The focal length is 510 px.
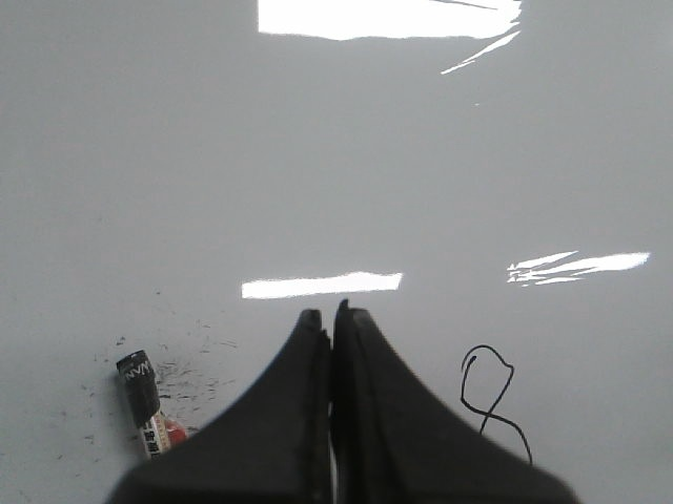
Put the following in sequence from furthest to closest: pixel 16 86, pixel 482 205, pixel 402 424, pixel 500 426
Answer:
pixel 482 205 > pixel 500 426 > pixel 16 86 > pixel 402 424

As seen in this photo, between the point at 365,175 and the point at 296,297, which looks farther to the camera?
the point at 365,175

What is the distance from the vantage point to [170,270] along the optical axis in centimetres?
39.3

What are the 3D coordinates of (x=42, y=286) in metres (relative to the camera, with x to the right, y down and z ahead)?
(-0.211, 0.041, 0.372)

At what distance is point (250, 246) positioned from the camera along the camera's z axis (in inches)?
16.16

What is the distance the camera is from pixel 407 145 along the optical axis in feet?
1.505

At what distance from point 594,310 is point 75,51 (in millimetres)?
488

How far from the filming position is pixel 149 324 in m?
0.383

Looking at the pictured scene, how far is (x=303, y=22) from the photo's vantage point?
0.453 metres

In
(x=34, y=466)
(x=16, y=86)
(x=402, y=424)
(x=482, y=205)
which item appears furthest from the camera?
(x=482, y=205)

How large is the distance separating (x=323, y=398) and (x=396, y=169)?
0.376 metres

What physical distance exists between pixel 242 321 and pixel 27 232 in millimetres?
167

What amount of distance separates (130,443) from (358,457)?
0.349 meters

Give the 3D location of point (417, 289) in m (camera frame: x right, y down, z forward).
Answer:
(0.068, 0.051, 0.437)

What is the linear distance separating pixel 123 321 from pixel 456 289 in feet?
0.880

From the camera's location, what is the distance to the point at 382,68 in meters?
0.464

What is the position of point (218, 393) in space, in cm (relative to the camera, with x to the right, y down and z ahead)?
(-8.9, 12.3, 38.7)

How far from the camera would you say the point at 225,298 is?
399 mm

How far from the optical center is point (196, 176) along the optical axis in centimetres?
41.1

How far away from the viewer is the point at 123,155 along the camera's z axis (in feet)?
1.317

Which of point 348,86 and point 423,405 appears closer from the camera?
point 423,405

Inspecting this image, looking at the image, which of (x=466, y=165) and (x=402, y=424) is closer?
(x=402, y=424)

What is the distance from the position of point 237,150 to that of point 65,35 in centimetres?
15.7
